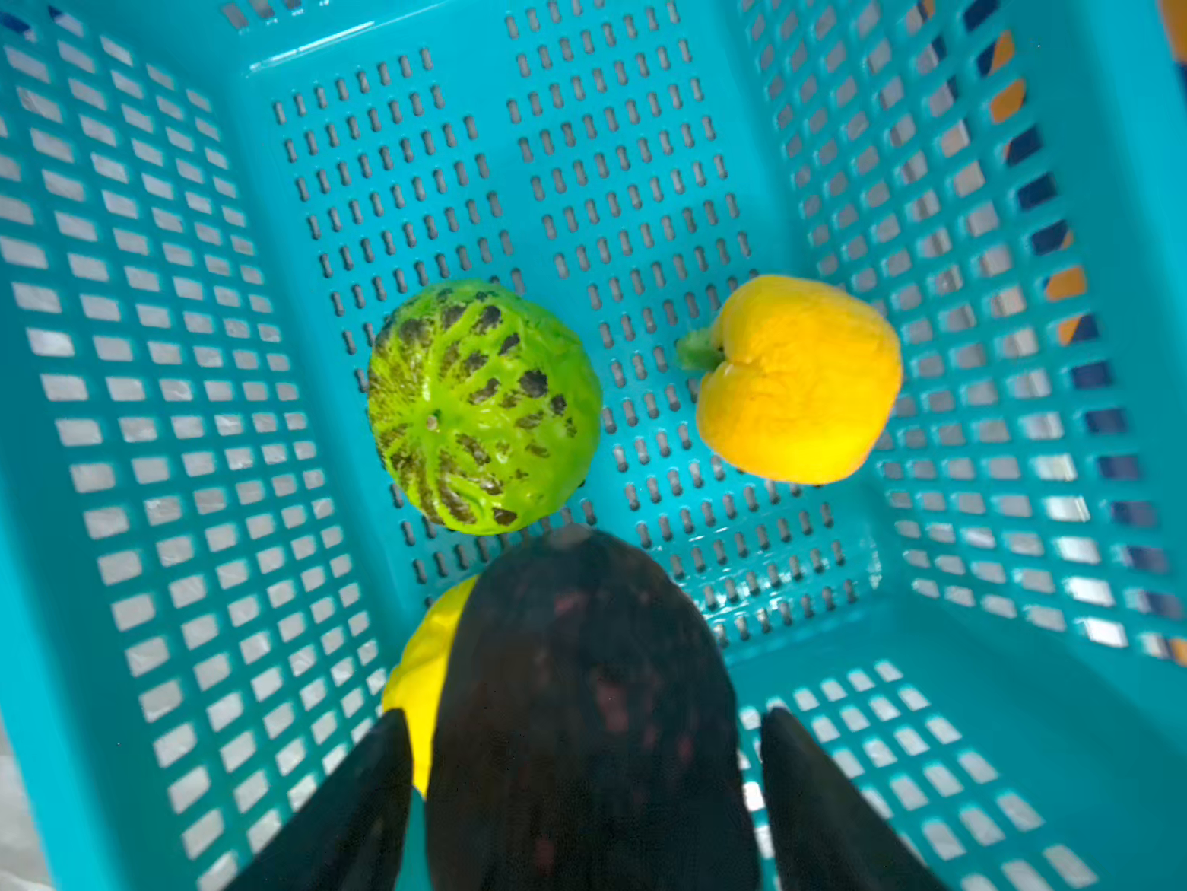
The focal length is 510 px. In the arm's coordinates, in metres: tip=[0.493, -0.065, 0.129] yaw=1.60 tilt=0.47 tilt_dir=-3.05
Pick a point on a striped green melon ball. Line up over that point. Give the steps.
Striped green melon ball: pixel (482, 407)
Going straight down, the gripper lands at: (582, 734)
Error right in the image: about -0.027 m
Error up in the image: about 0.060 m
Image right, in the arm's axes = (cos(yaw), sin(yaw)) = (cos(1.60), sin(1.60)) = (-0.029, 1.000)
Image up, in the arm's axes = (-sin(yaw), cos(yaw)) = (-1.000, -0.029)
Move = error right * image right + error up * image up = -0.027 * (-0.029, 1.000) + 0.060 * (-1.000, -0.029) = (-0.059, -0.029) m
New position = tip + move = (0.493, -0.065) + (-0.059, -0.029) = (0.434, -0.094) m
Distance to move = sqrt((-0.059)^2 + (-0.029)^2) = 0.066 m
Lined up to begin with (within 0.02 m)? 0.066 >= 0.02, so no
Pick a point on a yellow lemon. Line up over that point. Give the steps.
Yellow lemon: pixel (426, 672)
Going straight down, the gripper lands at: (582, 734)
Error right in the image: about -0.048 m
Error up in the image: about -0.013 m, ignoring height (the point only appears above the landing spot because of the viewpoint)
Image right, in the arm's axes = (cos(yaw), sin(yaw)) = (cos(1.60), sin(1.60)) = (-0.029, 1.000)
Image up, in the arm's axes = (-sin(yaw), cos(yaw)) = (-1.000, -0.029)
Move = error right * image right + error up * image up = -0.048 * (-0.029, 1.000) + (-0.013) * (-1.000, -0.029) = (0.014, -0.048) m
New position = tip + move = (0.493, -0.065) + (0.014, -0.048) = (0.507, -0.113) m
Distance to move = sqrt(0.014^2 + (-0.048)^2) = 0.050 m
Lined up to begin with (within 0.02 m)? 0.050 >= 0.02, so no
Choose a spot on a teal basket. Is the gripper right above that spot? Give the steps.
Teal basket: pixel (109, 396)
Going straight down, the gripper lands at: (582, 734)
Error right in the image: about -0.122 m
Error up in the image: about 0.063 m
Image right, in the arm's axes = (cos(yaw), sin(yaw)) = (cos(1.60), sin(1.60)) = (-0.029, 1.000)
Image up, in the arm's axes = (-sin(yaw), cos(yaw)) = (-1.000, -0.029)
Move = error right * image right + error up * image up = -0.122 * (-0.029, 1.000) + 0.063 * (-1.000, -0.029) = (-0.059, -0.124) m
New position = tip + move = (0.493, -0.065) + (-0.059, -0.124) = (0.434, -0.189) m
Distance to move = sqrt((-0.059)^2 + (-0.124)^2) = 0.137 m
Lined up (within 0.02 m)? 0.137 >= 0.02, so no
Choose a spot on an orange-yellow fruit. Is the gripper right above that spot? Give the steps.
Orange-yellow fruit: pixel (798, 379)
Going straight down, the gripper lands at: (582, 734)
Error right in the image: about 0.054 m
Error up in the image: about 0.065 m
Image right, in the arm's axes = (cos(yaw), sin(yaw)) = (cos(1.60), sin(1.60)) = (-0.029, 1.000)
Image up, in the arm's axes = (-sin(yaw), cos(yaw)) = (-1.000, -0.029)
Move = error right * image right + error up * image up = 0.054 * (-0.029, 1.000) + 0.065 * (-1.000, -0.029) = (-0.067, 0.052) m
New position = tip + move = (0.493, -0.065) + (-0.067, 0.052) = (0.426, -0.013) m
Distance to move = sqrt((-0.067)^2 + 0.052^2) = 0.085 m
Lined up (within 0.02 m)? 0.085 >= 0.02, so no
